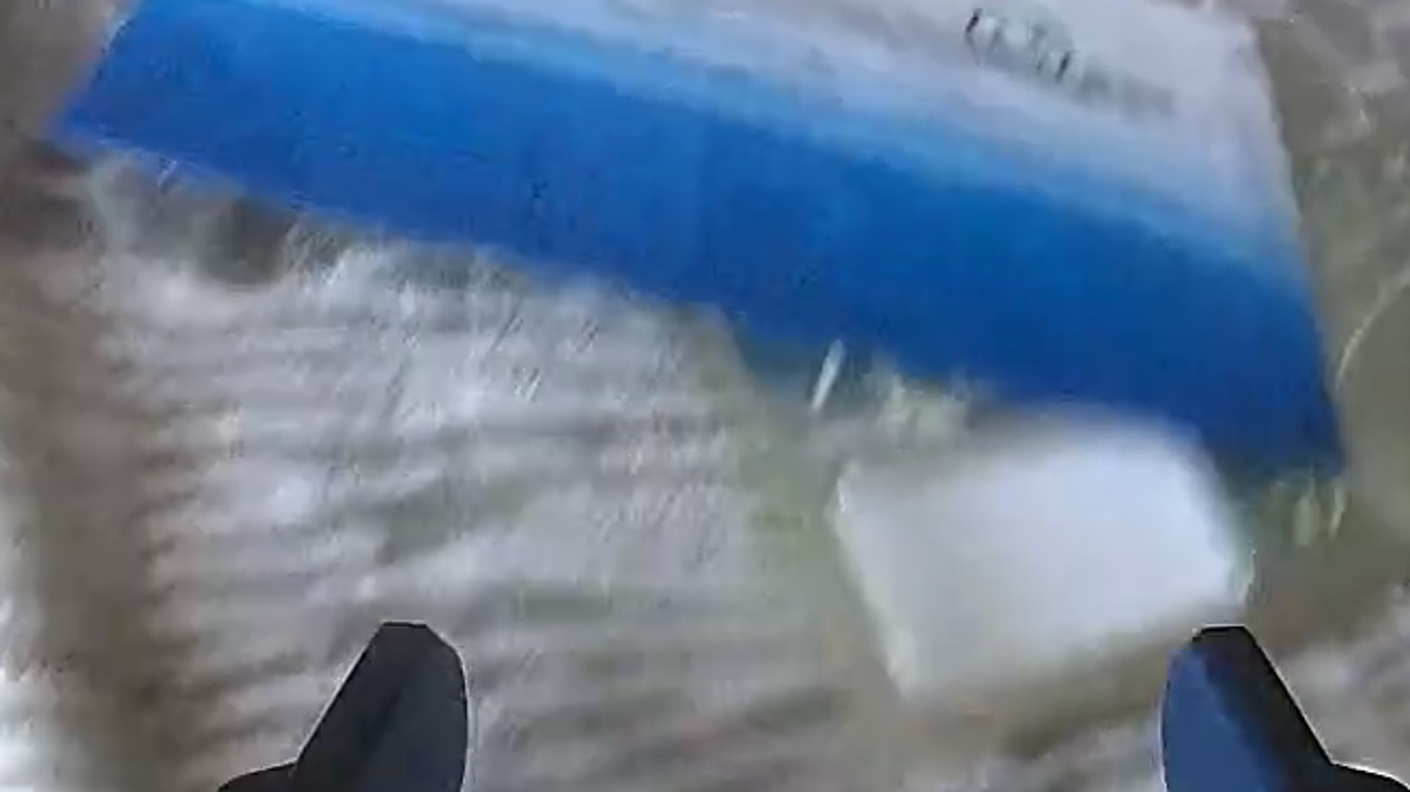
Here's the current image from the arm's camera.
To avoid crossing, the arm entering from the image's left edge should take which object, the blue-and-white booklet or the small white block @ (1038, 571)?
The blue-and-white booklet
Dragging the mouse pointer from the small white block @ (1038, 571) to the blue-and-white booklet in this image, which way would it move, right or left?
Left
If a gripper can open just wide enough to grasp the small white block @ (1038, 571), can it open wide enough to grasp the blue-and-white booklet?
No
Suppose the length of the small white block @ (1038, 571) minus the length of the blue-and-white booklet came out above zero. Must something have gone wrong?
Yes
